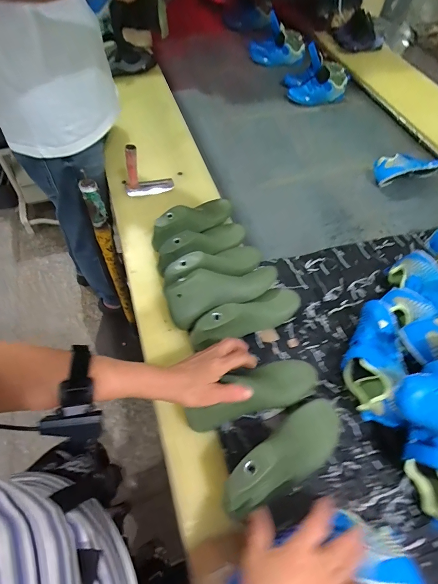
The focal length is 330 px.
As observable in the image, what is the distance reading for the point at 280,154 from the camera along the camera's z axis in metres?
0.919

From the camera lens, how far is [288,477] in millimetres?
437

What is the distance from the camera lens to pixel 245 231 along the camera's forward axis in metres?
0.733

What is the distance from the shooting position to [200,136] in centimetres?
95.1

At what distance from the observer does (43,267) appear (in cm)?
152.2

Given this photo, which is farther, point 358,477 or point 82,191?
point 82,191

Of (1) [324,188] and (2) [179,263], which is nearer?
(2) [179,263]

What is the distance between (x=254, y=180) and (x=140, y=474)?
98.0 centimetres

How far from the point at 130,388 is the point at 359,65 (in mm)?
1533

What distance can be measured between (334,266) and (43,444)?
73.5 cm

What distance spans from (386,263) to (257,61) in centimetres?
101.2

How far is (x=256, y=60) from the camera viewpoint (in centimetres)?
127.5

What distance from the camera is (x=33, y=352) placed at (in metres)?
0.345

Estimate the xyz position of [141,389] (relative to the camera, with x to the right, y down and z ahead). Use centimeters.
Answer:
(-9.2, 11.5, 39.3)

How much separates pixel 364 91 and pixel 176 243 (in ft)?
3.501

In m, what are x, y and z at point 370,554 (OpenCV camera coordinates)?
(0.171, 0.296, 0.374)

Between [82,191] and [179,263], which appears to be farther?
[82,191]

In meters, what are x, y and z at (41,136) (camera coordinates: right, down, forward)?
(-0.380, -0.331, 0.706)

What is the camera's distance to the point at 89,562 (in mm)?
333

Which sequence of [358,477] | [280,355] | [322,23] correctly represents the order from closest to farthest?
[358,477] < [280,355] < [322,23]

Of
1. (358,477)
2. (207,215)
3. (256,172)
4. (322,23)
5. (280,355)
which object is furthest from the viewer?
(322,23)

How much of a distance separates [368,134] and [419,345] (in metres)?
0.830

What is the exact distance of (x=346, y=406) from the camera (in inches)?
21.53
